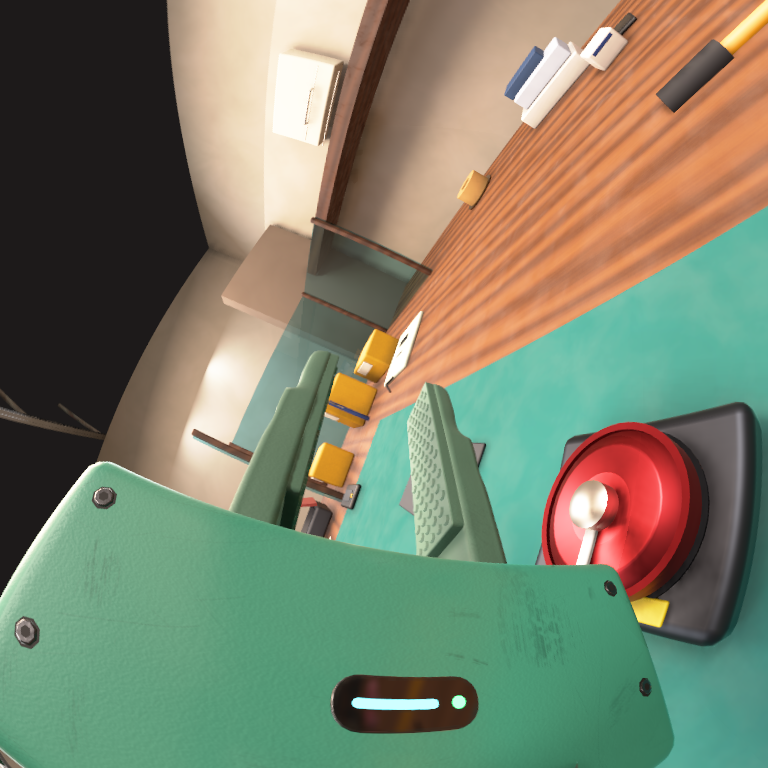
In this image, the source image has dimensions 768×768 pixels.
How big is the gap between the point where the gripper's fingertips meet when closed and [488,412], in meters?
0.208

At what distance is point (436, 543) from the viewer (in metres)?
0.077

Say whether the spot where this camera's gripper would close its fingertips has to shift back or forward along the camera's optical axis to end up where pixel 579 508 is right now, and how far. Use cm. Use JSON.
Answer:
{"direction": "back", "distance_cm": 4.9}

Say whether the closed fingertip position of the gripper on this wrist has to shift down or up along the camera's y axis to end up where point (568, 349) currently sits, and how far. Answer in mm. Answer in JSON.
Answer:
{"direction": "up", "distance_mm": 24}

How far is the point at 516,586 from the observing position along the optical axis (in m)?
0.046

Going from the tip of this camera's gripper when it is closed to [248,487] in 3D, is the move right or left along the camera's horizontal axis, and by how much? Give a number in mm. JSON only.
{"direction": "left", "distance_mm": 24}

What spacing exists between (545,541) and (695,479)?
7.0 cm

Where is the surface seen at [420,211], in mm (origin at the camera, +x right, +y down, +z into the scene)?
(162, -767, 1323)

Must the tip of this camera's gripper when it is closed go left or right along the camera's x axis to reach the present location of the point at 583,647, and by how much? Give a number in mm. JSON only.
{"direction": "right", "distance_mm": 38}

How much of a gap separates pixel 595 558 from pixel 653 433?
0.050m

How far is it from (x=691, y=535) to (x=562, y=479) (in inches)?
2.71

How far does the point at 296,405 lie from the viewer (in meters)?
0.090

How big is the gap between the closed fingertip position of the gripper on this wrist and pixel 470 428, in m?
0.225

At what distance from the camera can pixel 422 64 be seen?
688 millimetres

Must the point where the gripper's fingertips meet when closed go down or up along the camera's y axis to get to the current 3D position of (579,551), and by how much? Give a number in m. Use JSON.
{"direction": "down", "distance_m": 0.066}

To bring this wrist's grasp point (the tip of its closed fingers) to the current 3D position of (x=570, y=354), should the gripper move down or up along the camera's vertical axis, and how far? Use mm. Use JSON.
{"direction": "up", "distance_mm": 20}

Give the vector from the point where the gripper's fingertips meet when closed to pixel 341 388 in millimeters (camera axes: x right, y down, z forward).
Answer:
(-128, 17, 872)

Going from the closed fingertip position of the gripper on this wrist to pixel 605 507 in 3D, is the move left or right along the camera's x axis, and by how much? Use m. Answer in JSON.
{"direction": "right", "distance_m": 0.078}

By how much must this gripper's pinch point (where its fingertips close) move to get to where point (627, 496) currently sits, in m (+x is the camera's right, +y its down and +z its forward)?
(0.088, 0.042, -0.058)

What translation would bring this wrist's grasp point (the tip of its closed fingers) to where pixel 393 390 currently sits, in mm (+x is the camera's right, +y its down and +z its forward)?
(28, 20, 685)
